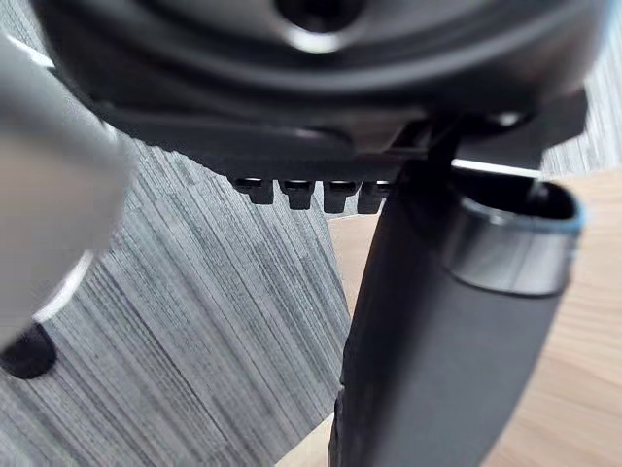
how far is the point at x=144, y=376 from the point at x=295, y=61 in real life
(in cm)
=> 62.8 cm.
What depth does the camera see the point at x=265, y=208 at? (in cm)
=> 62.2 cm.
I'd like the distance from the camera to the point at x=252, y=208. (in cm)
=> 60.9 cm.
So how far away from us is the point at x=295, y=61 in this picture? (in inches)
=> 1.5 in.
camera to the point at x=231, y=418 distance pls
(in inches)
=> 23.3 in.
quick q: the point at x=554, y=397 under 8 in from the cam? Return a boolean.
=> False
